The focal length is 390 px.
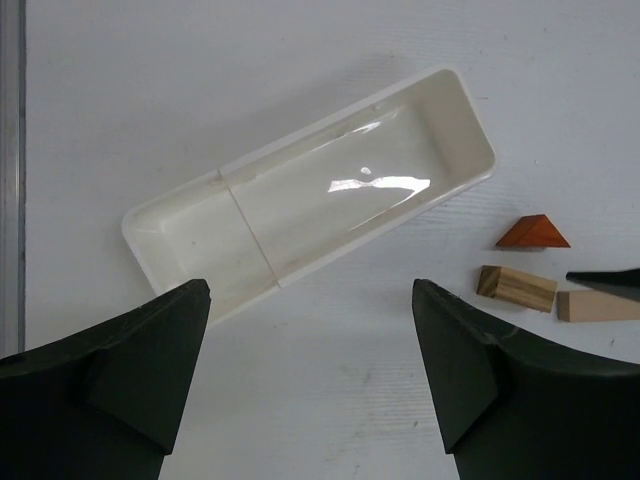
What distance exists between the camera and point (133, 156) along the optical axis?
32.3 cm

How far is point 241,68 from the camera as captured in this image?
337 millimetres

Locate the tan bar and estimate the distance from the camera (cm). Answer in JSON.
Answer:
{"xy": [515, 288], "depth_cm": 34.6}

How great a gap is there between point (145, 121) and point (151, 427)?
0.945ft

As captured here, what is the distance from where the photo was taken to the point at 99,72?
1.045 ft

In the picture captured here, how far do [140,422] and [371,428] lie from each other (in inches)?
11.85

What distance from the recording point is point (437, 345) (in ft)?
0.384

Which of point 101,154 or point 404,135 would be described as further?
point 404,135

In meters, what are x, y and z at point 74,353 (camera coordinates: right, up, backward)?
(-0.051, -0.022, -0.080)

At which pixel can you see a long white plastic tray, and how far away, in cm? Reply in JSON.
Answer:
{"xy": [171, 235], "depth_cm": 32.6}

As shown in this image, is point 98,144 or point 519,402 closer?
point 519,402

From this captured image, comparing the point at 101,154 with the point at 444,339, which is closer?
the point at 444,339

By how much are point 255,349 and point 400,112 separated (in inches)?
9.79

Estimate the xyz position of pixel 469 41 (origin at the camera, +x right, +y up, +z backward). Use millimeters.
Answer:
(140, 195, -371)

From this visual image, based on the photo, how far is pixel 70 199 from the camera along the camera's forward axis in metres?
0.315

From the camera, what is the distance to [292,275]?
0.284 metres

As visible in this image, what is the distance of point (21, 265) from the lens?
1.018ft

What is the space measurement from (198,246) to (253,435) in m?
0.171

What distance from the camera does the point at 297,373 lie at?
1.130 feet

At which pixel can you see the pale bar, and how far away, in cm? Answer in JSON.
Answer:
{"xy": [599, 305], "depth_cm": 37.7}
